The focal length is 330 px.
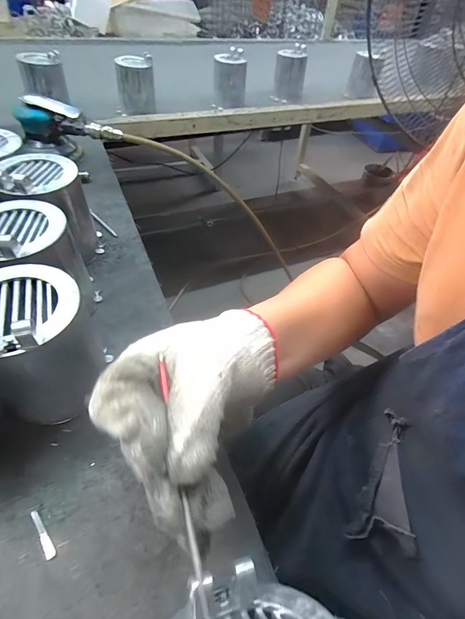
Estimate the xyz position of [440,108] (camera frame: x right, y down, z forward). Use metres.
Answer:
(0.646, -0.623, 1.002)

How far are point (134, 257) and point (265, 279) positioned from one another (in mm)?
1078

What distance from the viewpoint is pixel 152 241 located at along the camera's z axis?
1.32 m

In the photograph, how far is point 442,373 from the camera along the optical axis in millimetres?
239

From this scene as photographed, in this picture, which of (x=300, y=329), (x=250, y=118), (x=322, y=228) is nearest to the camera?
(x=300, y=329)

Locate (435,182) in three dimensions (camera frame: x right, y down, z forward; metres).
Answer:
(0.168, -0.105, 0.269)

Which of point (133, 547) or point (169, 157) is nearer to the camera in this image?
point (133, 547)

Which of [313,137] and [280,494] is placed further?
[313,137]

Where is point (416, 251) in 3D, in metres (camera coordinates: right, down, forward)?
(0.164, -0.052, 0.291)

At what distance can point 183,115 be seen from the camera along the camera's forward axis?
77.1 centimetres

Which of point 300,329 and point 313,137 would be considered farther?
point 313,137

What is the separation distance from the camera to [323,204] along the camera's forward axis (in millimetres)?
1748

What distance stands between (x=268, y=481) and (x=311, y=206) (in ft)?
5.13

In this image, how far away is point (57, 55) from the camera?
2.144 ft

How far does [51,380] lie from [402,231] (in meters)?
0.36

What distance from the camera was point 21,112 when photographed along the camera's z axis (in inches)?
19.82

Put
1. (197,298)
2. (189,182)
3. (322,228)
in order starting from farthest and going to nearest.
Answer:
(189,182), (322,228), (197,298)

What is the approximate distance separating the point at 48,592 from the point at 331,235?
1571 mm

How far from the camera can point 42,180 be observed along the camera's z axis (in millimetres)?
352

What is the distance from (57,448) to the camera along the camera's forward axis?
0.930ft

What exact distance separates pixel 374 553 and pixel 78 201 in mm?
493

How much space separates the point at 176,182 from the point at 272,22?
895 millimetres

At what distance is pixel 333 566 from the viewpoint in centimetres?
34.1
